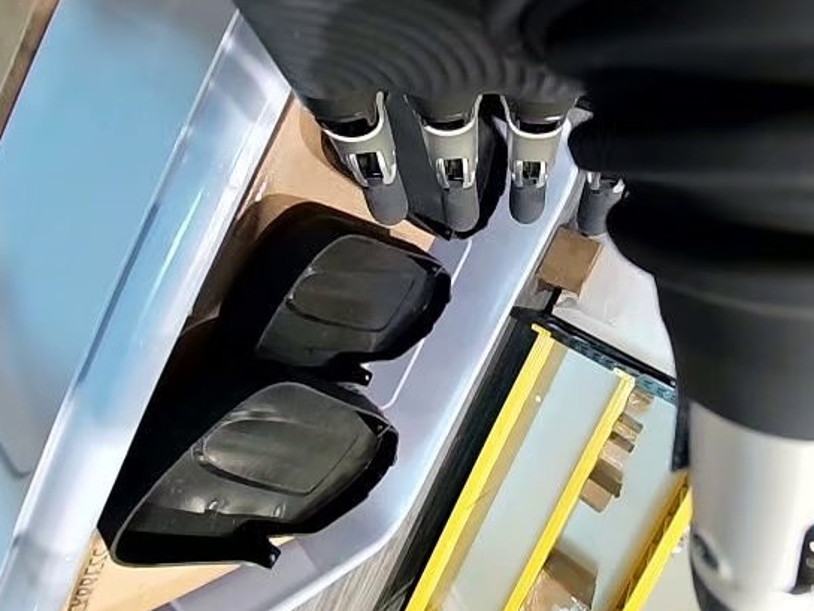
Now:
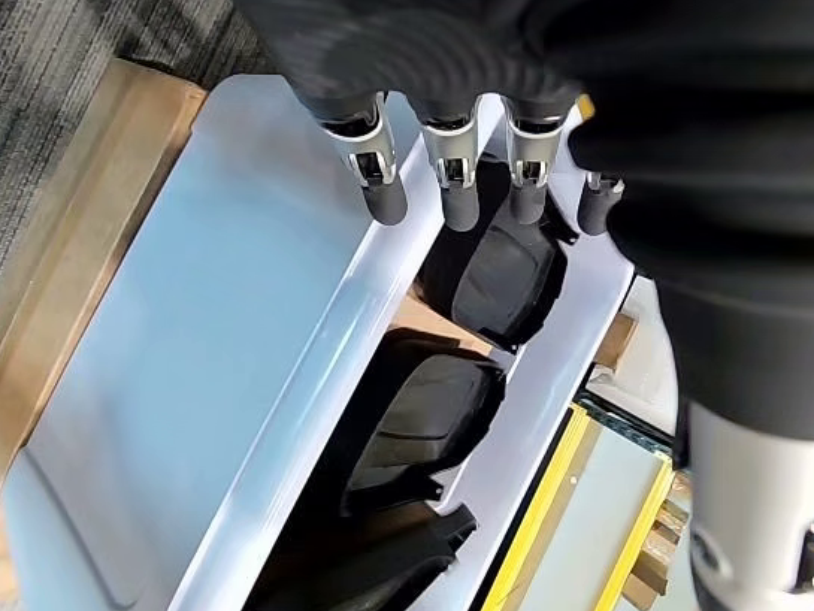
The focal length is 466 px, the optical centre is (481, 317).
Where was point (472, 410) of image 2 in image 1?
[415, 308]
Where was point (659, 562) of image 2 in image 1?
[614, 467]
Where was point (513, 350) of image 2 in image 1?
[452, 242]
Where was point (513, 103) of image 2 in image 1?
on the gripper
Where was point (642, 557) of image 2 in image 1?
[599, 464]
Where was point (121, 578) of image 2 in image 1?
[25, 448]
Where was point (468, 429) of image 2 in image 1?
[409, 327]
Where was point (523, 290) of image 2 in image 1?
hidden
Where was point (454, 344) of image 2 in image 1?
[383, 231]
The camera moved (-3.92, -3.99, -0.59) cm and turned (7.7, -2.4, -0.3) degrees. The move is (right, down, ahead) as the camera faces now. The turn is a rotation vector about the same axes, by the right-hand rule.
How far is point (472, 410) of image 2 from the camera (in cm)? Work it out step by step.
In image 1: (415, 308)
Lens distortion: small
Without the rotation = (415, 308) rotated by (-7.7, 2.4, 0.3) degrees = (434, 370)
Disparity in y = 370 - 410 = -40 px
Pixels from centre = 370 - 317 = 53 px
Depth = (focal length · move down - pixels from centre · move ahead) / disparity = (466 · (-3.99) - 53 · (-0.59)) / (-40) = (-1859.34 - (-31.27)) / (-40) = -1828.07 / (-40) = 45.7 cm
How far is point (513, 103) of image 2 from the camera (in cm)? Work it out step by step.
In image 1: it moves with the camera, so can't triangulate
Depth by eye ≈ 12.5 cm
